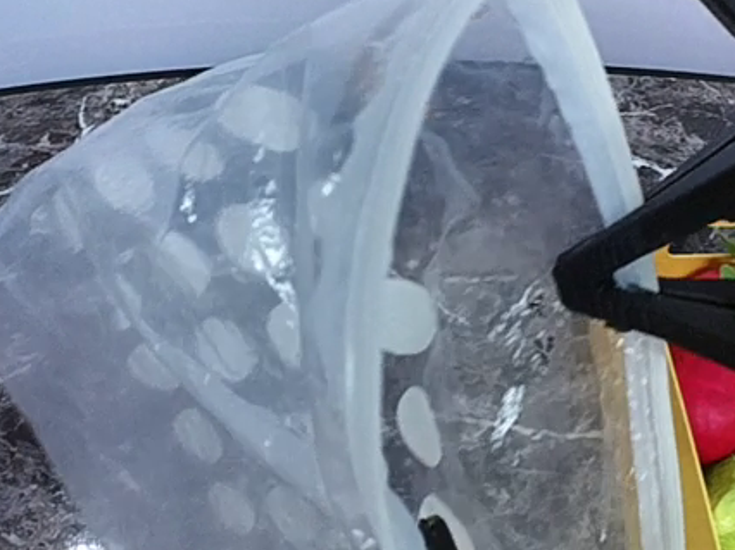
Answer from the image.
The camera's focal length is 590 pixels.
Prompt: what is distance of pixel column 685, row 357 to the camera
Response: 33.1 cm

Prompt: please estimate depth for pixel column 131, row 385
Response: 21.2 cm

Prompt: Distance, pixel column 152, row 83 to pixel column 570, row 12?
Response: 50.4 cm

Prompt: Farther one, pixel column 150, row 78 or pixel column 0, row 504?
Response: pixel column 150, row 78

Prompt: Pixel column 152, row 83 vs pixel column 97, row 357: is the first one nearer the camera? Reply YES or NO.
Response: NO

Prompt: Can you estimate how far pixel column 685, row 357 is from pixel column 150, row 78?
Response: 50.8 cm

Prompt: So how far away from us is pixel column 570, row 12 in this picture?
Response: 9.1 cm

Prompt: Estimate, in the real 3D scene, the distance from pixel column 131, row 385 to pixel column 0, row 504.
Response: 20.7 cm

